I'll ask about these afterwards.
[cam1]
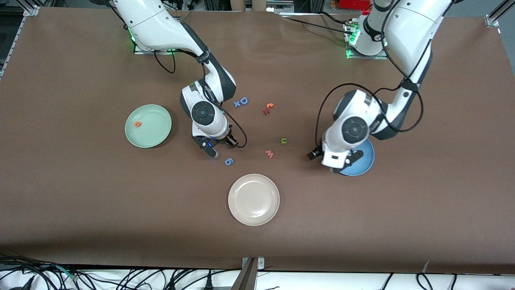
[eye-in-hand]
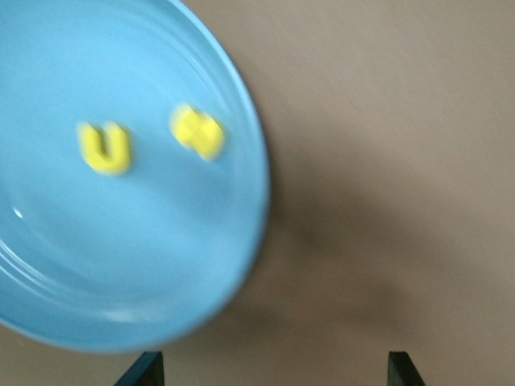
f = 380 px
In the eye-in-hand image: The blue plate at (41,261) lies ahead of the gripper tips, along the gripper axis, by 5 centimeters.
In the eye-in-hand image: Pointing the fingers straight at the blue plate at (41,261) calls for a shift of 14 centimeters left and 3 centimeters up.
